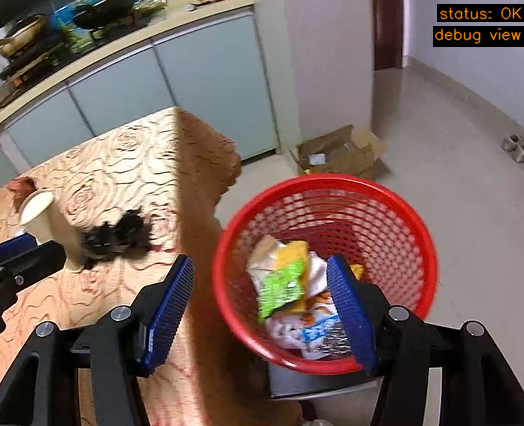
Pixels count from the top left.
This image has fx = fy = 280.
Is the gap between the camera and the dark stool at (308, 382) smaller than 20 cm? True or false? False
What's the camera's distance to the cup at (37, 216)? 21.5 cm
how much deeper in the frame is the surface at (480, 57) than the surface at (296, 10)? 49.8 cm
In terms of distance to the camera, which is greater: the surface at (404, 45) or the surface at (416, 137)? The surface at (404, 45)
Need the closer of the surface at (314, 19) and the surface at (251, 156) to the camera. The surface at (314, 19)
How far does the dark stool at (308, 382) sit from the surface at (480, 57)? 195.0 cm
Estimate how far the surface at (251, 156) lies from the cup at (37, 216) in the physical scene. 116.5 cm
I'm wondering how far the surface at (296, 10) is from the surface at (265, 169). 78.4 cm
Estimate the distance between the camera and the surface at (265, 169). 131.7 cm
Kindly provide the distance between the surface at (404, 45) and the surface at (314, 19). 162.5 cm
